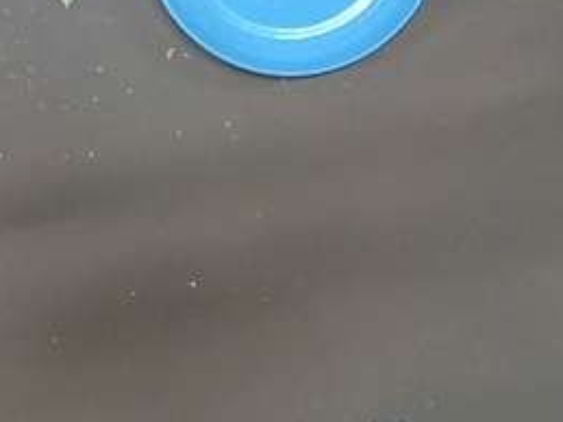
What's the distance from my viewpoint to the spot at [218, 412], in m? 0.647
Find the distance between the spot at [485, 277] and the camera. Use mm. 648
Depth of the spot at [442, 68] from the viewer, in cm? 60.1
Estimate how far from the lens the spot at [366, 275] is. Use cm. 63.4
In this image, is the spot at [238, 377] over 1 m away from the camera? Nope
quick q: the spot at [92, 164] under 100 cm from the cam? Yep
